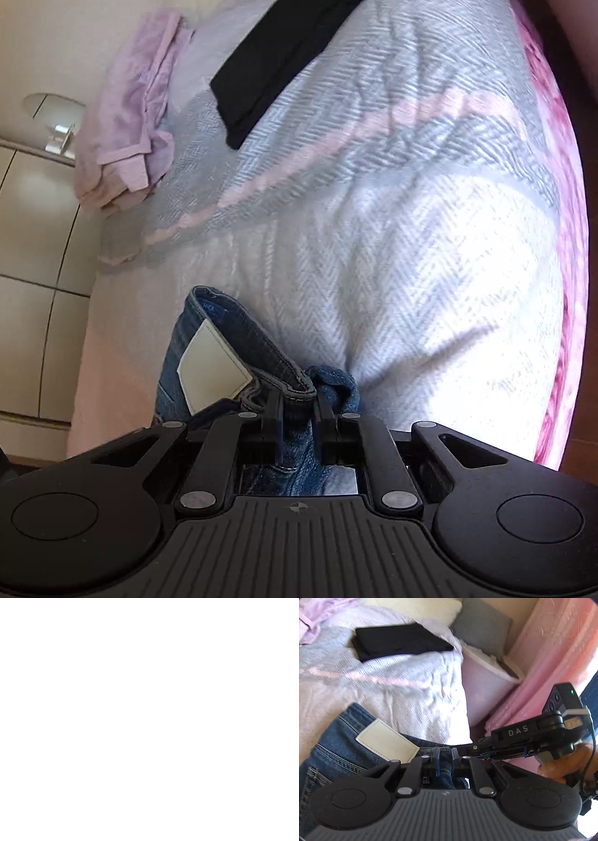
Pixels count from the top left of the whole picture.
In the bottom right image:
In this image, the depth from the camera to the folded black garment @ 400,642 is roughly 0.423 meters.
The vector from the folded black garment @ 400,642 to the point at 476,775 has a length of 0.508 meters.
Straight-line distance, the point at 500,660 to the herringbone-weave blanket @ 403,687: 0.755 meters.
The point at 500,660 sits 0.830 meters from the camera.
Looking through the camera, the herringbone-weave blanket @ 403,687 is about 0.336 meters away.
